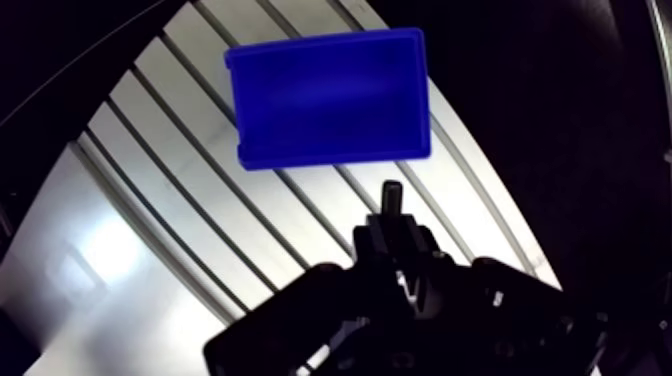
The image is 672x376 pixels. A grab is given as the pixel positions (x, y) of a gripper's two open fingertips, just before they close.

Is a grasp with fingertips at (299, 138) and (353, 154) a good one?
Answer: No

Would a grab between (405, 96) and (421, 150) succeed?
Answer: No

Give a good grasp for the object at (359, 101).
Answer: [[372, 83], [446, 85]]

